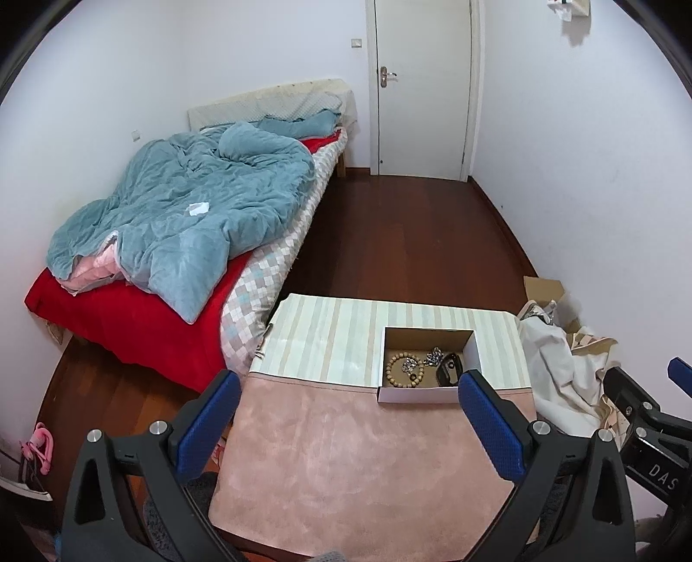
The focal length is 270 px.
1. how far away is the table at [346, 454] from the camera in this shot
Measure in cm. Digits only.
38.2
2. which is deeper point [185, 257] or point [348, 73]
point [348, 73]
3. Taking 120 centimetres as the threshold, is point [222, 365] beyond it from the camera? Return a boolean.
False
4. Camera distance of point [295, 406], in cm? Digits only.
44.6
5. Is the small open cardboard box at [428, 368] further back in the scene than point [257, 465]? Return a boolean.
True
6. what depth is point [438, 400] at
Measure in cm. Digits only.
42.5
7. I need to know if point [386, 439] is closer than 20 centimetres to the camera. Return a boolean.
False
